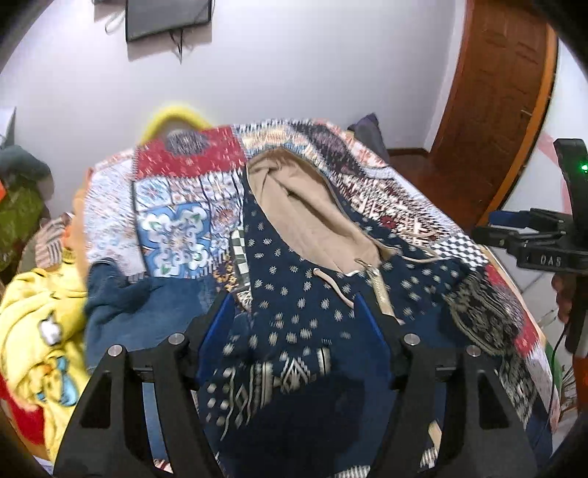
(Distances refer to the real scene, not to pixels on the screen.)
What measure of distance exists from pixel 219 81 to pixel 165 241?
0.925m

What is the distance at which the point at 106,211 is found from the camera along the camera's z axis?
0.806 ft

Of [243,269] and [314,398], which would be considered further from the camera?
[243,269]

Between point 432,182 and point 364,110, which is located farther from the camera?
point 432,182

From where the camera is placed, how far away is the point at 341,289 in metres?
0.249

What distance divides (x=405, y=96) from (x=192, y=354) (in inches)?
73.05

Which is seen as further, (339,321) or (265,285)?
(265,285)

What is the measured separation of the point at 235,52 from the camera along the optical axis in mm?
751

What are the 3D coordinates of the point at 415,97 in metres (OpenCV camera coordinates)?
(0.941, -1.090, 1.319)

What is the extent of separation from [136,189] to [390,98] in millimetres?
1621

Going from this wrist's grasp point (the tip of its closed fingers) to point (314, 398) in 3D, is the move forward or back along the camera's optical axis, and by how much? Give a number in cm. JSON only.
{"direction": "forward", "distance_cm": 4.2}

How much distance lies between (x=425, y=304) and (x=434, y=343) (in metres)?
0.049

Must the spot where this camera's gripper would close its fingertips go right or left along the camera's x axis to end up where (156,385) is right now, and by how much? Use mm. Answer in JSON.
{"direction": "left", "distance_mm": 42}

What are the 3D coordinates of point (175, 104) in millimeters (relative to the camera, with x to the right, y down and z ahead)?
(-557, -620, 811)

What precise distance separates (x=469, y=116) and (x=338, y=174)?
1.771 metres

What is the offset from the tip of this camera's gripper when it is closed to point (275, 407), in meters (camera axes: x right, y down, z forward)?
(-0.018, 0.123, 0.035)

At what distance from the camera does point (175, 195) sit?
0.318 meters

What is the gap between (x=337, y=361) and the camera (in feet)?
0.642

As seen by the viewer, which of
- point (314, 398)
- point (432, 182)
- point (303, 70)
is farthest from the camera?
point (432, 182)

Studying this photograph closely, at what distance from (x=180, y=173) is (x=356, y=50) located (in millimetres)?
1251

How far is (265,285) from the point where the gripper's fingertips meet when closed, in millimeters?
140

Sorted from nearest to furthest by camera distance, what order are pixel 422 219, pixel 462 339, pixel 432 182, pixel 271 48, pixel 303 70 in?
pixel 462 339, pixel 422 219, pixel 271 48, pixel 303 70, pixel 432 182

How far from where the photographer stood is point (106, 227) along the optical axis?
237mm

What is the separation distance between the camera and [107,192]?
0.856 feet

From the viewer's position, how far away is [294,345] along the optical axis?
0.681 ft

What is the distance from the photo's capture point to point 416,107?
1.402 m

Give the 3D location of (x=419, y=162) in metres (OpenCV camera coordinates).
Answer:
(1.121, -0.673, 1.723)
